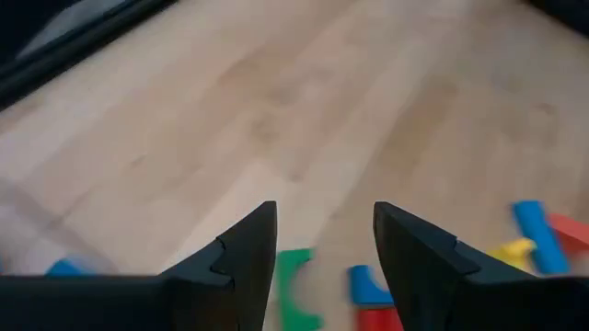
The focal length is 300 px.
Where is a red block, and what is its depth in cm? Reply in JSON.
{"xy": [571, 230], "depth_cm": 31.0}
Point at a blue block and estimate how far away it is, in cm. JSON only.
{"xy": [369, 295], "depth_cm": 23.6}
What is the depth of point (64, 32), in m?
0.291
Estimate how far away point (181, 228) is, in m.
0.256
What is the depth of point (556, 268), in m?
0.294
